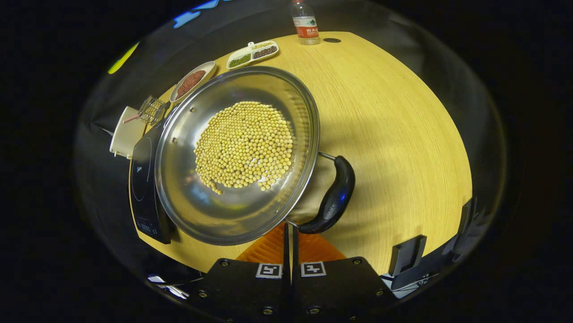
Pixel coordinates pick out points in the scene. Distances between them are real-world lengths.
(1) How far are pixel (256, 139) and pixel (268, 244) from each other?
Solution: 160 mm
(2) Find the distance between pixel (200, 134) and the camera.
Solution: 233 mm
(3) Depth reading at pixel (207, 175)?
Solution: 214 mm
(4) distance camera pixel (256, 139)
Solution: 205 mm
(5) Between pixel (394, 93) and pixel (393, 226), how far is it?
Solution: 264 mm
